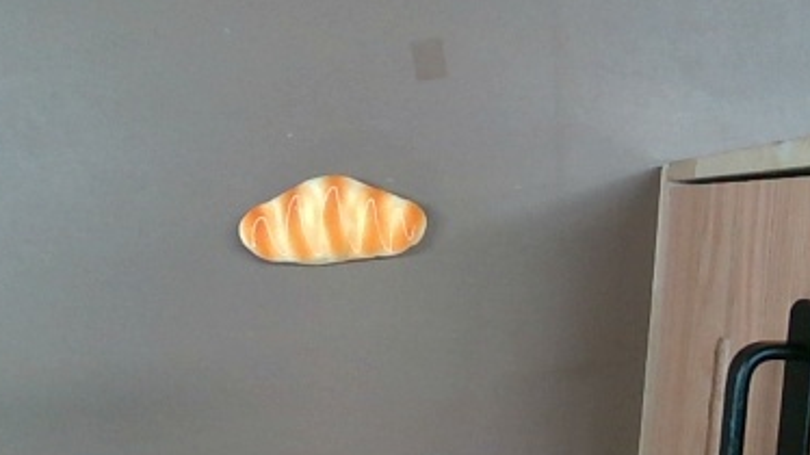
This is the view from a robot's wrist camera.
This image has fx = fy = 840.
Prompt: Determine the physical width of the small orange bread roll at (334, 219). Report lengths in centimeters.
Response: 6.4 cm

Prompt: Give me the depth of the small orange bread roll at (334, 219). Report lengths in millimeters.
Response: 602 mm

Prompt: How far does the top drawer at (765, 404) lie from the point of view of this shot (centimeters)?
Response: 43.1 cm

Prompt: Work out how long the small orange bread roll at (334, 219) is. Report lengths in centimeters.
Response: 13.7 cm

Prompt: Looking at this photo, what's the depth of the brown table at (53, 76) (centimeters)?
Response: 62.7 cm

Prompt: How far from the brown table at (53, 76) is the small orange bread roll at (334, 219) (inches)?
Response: 9.5 in

